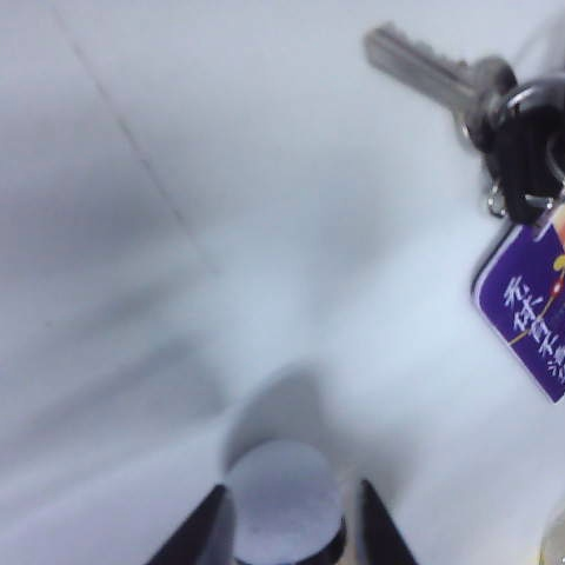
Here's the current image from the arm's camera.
How far to the side of the end effector does the card tag lie?
right 3.0 in
Please estimate how far the card tag lies ahead of the gripper tips along its pointing axis.
3.6 in
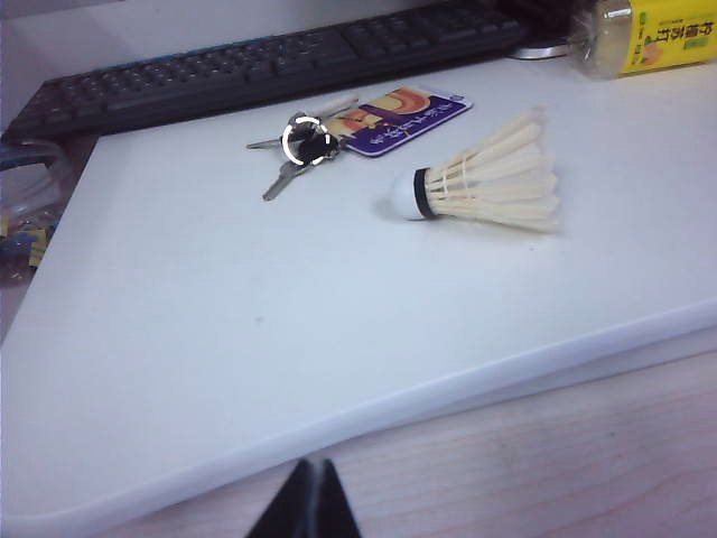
How far to the side of the end effector does the yellow-labelled bottle lie?
right 7.6 in
Please estimate how far the black keyboard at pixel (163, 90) lies ahead of the gripper tips along its pointing axis.
14.7 in
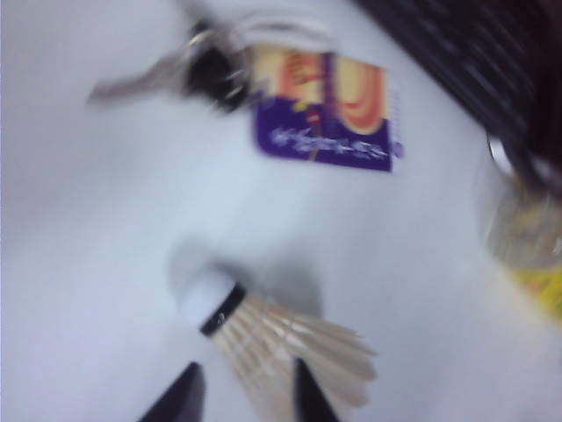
How far to the side of the end effector does the black keyboard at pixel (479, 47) lie?
right 5.5 in
Please estimate how far the black keyboard lies ahead of the gripper tips along its pointing axis.
9.3 in
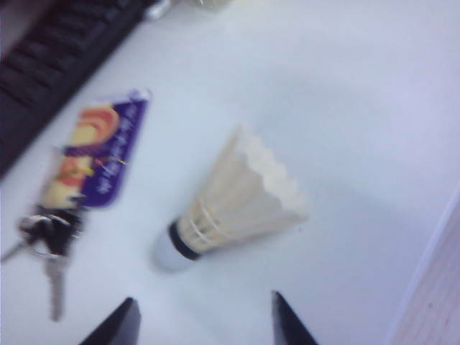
How far to the side of the end effector does the black keyboard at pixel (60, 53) lie?
left 6.3 in
Please estimate how far the black keyboard lies ahead of the gripper tips along its pointing axis.
10.2 in
